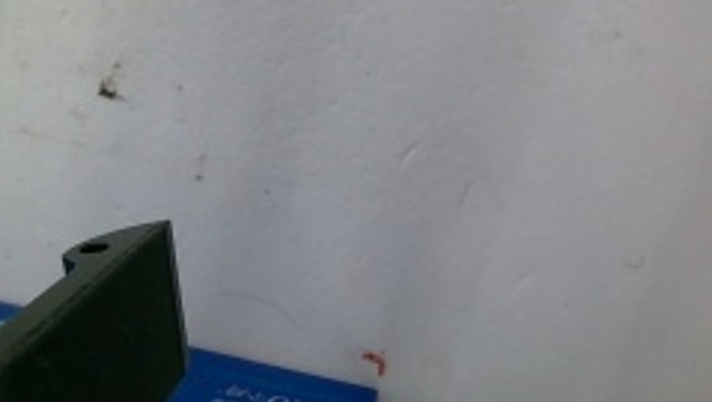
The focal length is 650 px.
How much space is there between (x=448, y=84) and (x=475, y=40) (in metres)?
0.018

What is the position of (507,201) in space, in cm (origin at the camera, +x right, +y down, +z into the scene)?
(5.5, 0.0, 22.8)

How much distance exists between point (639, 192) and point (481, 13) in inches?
3.31

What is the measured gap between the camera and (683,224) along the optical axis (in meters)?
0.222

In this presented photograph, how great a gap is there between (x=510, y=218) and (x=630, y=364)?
7.3 cm

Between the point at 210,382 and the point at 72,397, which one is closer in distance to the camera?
the point at 72,397

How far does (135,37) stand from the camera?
23.4 centimetres

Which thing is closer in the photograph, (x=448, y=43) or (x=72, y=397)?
(x=72, y=397)

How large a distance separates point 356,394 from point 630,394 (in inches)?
4.09

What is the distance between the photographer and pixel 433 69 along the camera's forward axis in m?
0.224

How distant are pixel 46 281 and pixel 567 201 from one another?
0.194 metres

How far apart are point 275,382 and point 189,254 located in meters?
0.057

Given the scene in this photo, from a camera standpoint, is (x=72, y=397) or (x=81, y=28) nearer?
(x=72, y=397)

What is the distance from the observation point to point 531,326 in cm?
23.3

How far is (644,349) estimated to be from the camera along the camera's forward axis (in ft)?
0.754

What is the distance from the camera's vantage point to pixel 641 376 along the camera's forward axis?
23.1 cm

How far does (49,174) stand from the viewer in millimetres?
245

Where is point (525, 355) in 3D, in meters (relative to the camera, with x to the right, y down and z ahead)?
(0.064, 0.058, 0.235)

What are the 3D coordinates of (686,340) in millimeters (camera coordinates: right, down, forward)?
(124, 52, 228)

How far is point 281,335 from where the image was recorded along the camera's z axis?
0.801ft

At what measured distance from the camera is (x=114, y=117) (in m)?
0.239
